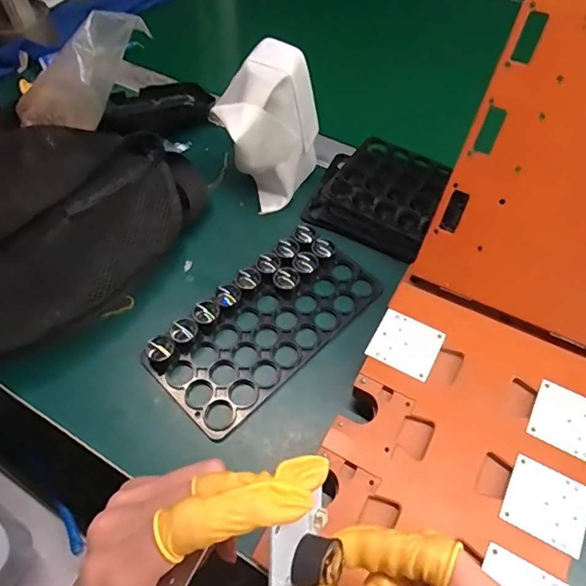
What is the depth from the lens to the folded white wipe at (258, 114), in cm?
46.0
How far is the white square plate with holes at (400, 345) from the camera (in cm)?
36.9
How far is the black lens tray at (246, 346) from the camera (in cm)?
41.0
